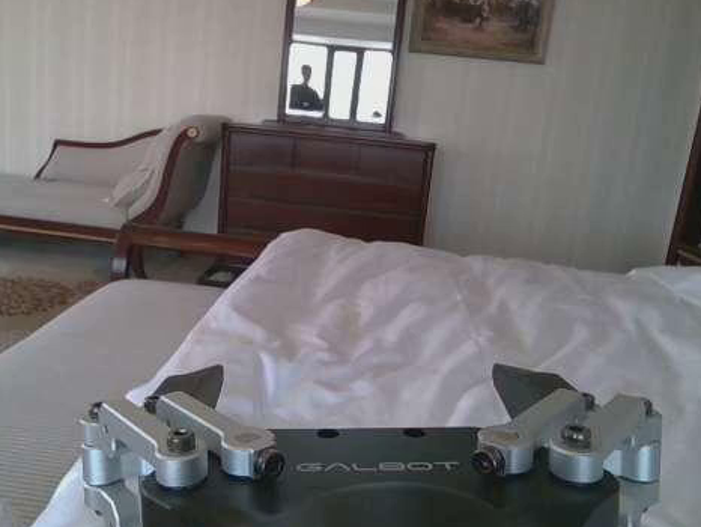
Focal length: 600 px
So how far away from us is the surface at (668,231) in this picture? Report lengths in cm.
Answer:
~373.3 cm
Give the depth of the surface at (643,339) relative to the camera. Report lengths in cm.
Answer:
~118.6 cm
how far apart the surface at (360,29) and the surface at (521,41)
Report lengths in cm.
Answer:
~95.2 cm
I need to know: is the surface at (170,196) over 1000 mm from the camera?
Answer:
Yes
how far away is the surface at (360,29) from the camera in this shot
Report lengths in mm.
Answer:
~3455 mm
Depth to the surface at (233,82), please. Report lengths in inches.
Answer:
~141.1 in
